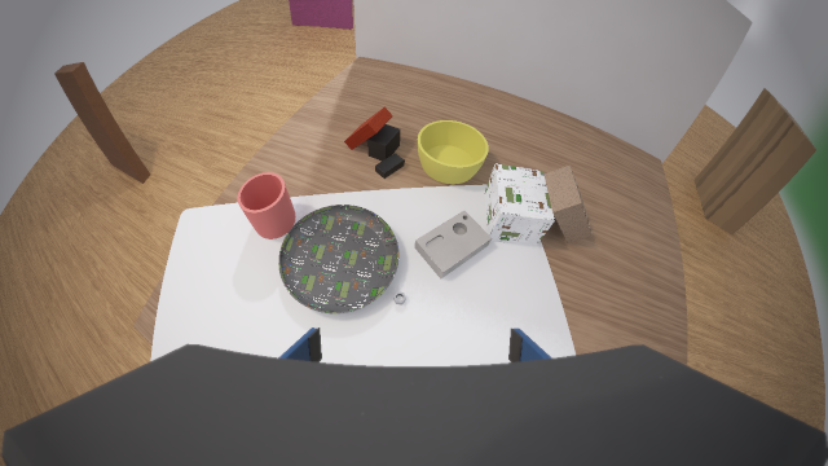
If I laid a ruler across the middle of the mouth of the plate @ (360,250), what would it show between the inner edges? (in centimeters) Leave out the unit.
17.9
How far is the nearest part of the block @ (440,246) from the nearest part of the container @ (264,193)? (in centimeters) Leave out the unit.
20.3
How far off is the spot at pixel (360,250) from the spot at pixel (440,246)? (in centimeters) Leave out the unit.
12.2
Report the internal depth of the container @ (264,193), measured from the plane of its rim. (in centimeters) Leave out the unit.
7.4
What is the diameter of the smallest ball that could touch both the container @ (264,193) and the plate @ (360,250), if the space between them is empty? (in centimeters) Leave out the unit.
1.2
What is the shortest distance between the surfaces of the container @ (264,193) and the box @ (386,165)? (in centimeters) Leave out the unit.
16.3
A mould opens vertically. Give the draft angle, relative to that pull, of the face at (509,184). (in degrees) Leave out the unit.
90
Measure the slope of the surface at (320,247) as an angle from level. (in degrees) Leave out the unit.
0
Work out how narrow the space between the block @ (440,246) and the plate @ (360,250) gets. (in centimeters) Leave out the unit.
2.7
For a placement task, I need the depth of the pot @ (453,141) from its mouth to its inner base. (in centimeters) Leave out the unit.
5.3
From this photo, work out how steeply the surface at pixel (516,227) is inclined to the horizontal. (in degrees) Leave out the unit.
90
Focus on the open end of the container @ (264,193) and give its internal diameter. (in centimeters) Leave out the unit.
7.0
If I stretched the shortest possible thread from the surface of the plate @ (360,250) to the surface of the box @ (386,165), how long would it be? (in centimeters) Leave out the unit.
8.7
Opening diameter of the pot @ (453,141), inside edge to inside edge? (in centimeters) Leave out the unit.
12.1
